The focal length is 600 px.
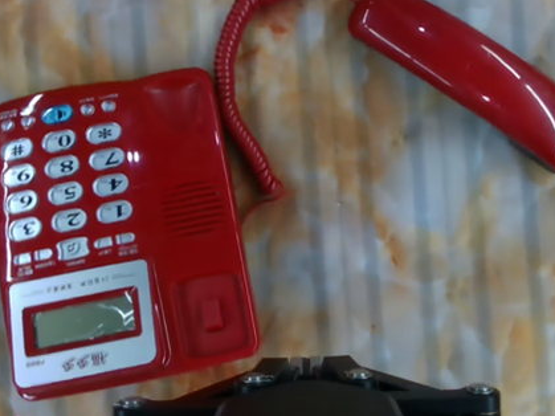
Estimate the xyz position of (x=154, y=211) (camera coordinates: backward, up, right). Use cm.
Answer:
(-41.0, -0.2, -8.3)

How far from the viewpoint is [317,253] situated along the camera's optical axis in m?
0.45

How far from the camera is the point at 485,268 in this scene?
441 millimetres

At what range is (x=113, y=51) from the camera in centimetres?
45.5

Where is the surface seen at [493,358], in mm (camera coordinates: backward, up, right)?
(-440, -113, 162)

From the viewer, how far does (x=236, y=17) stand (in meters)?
0.43

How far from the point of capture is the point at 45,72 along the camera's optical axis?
457 mm

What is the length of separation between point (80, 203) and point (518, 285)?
0.32 m

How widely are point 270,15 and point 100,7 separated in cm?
12.7

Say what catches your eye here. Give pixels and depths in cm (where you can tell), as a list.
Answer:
- coiled red cord (227, 76)
- telephone (121, 225): 40.8 cm
- handset (478, 74): 39.6 cm

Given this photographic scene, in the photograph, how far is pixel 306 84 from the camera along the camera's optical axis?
1.468 ft

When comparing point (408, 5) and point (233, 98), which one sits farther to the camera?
point (233, 98)

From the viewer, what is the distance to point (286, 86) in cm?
44.8

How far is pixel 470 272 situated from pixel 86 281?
27.3 cm

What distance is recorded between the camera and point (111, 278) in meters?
0.40

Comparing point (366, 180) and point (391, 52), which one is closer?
point (391, 52)

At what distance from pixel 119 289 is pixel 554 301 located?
31.3cm

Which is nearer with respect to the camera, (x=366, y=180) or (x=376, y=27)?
(x=376, y=27)
